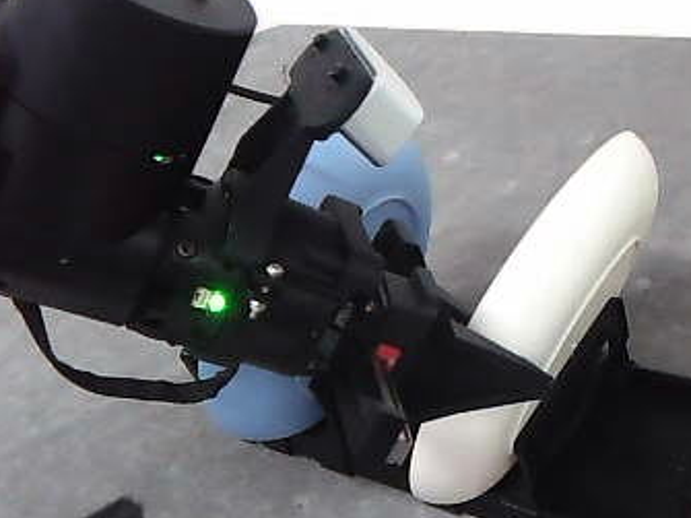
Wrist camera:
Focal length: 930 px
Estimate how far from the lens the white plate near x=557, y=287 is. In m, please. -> 0.344 m
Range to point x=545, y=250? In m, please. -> 0.347 m
